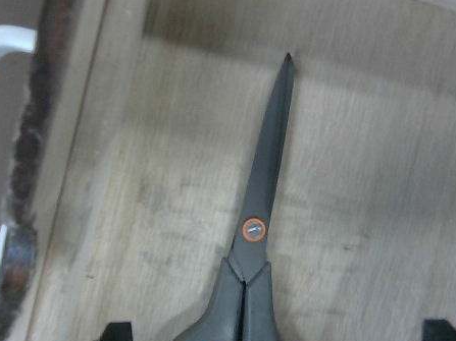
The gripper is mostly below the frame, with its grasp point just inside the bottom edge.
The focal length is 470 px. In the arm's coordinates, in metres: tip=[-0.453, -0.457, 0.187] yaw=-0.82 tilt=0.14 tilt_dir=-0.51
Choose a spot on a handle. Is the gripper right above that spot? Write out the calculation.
Handle: at (215, 333)
Spot straight below the gripper: (249, 284)
Gap right in the image ≈ -0.015 m
Gap up in the image ≈ -0.022 m
Image right, in the arm's axes = (cos(yaw), sin(yaw)) = (cos(-0.82), sin(-0.82)) = (0.682, -0.731)
Image up, in the arm's axes = (-sin(yaw), cos(yaw)) = (0.731, 0.682)
Move = gap right · image right + gap up · image up = -0.015 · (0.682, -0.731) + (-0.022) · (0.731, 0.682) = (-0.026, -0.004) m
Goal = tip + move = (-0.453, -0.457) + (-0.026, -0.004) = (-0.479, -0.461) m
Length of the move = √((-0.026)² + (-0.004)²) = 0.026 m
Lined up (within 0.02 m)? 0.026 ≥ 0.02, so no
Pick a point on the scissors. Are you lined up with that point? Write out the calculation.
Scissors: at (236, 329)
Spot straight below the gripper: (249, 284)
Gap right in the image ≈ -0.006 m
Gap up in the image ≈ -0.021 m
Image right, in the arm's axes = (cos(yaw), sin(yaw)) = (cos(-0.82), sin(-0.82)) = (0.682, -0.731)
Image up, in the arm's axes = (-sin(yaw), cos(yaw)) = (0.731, 0.682)
Move = gap right · image right + gap up · image up = -0.006 · (0.682, -0.731) + (-0.021) · (0.731, 0.682) = (-0.019, -0.010) m
Goal = tip + move = (-0.453, -0.457) + (-0.019, -0.010) = (-0.472, -0.467) m
Length of the move = √((-0.019)² + (-0.010)²) = 0.021 m
Lined up (within 0.02 m)? 0.021 ≥ 0.02, so no
